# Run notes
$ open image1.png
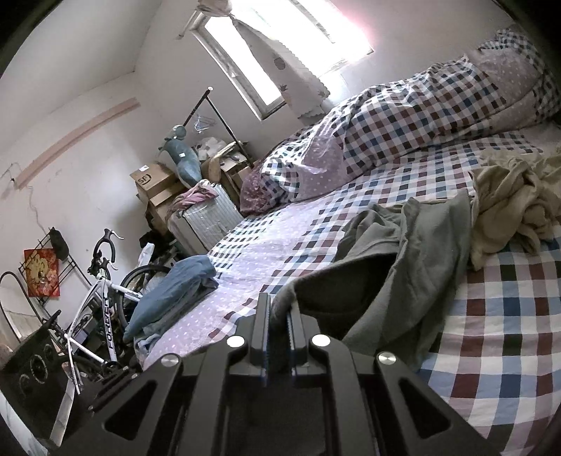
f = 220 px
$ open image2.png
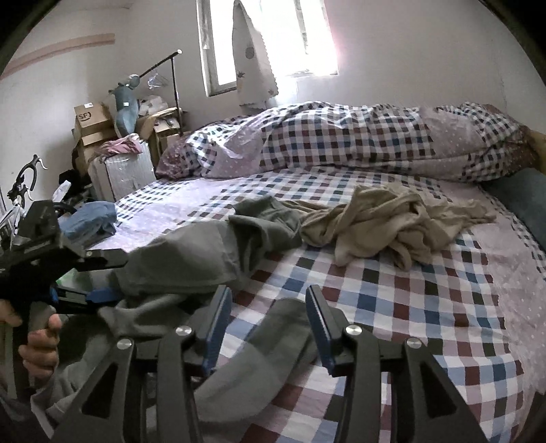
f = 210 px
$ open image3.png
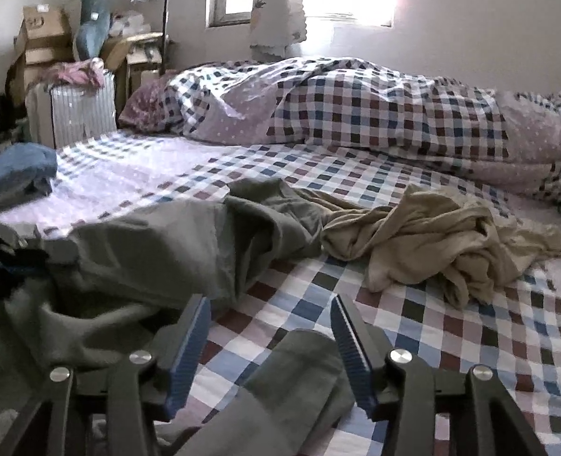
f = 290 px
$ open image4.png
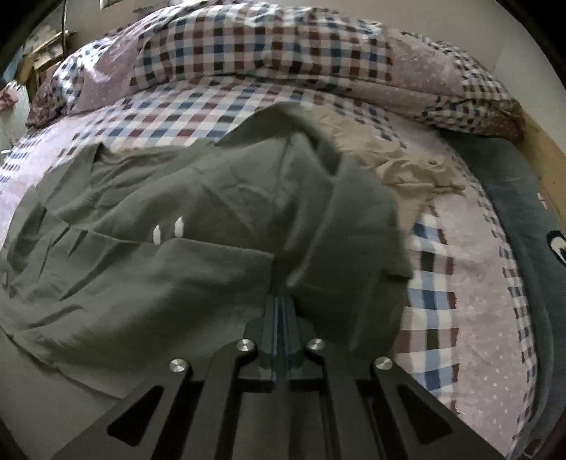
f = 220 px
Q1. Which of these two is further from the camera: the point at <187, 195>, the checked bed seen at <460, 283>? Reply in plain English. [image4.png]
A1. Comparing how far the point at <187, 195> and the checked bed seen at <460, 283> are from the camera, the farther is the checked bed seen at <460, 283>.

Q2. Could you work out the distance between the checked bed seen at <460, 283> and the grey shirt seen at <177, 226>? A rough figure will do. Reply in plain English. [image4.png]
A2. The checked bed seen at <460, 283> and the grey shirt seen at <177, 226> are 34 centimetres apart.

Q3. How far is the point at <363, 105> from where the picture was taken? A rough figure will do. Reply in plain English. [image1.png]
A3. Relative to the camera, the point at <363, 105> sits at a depth of 61 centimetres.

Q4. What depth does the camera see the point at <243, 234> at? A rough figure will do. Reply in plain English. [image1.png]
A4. Seen from the camera, the point at <243, 234> lies at a depth of 93 centimetres.

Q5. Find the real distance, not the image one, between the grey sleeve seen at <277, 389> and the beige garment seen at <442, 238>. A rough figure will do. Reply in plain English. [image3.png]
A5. The Euclidean distance from the grey sleeve seen at <277, 389> to the beige garment seen at <442, 238> measures 24 centimetres.

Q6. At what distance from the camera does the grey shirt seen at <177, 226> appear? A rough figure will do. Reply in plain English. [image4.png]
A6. The distance from the camera to the grey shirt seen at <177, 226> comes out to 15 centimetres.

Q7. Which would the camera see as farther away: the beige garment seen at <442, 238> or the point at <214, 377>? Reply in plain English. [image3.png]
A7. For the beige garment seen at <442, 238> versus the point at <214, 377>, the deeper object is the beige garment seen at <442, 238>.

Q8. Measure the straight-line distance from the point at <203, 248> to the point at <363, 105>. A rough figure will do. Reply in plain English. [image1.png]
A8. Taking depth into account, the point at <203, 248> and the point at <363, 105> are 121 centimetres apart.

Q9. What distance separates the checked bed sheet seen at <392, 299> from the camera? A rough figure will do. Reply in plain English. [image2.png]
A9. Along the camera's viewing axis, the checked bed sheet seen at <392, 299> is 23 centimetres out.

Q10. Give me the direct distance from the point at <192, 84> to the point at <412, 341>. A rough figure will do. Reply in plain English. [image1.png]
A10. Taking depth into account, the point at <192, 84> and the point at <412, 341> are 219 centimetres apart.

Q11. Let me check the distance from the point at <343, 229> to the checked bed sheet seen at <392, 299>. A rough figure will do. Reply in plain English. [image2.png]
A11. In the real scene, the point at <343, 229> and the checked bed sheet seen at <392, 299> are separated by 13 centimetres, point to point.

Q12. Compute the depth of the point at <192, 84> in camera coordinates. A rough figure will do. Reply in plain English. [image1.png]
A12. Looking through the camera, the point at <192, 84> is about 144 centimetres away.

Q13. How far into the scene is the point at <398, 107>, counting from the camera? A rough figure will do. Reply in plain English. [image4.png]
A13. The estimated depth of the point at <398, 107> from the camera is 44 centimetres.

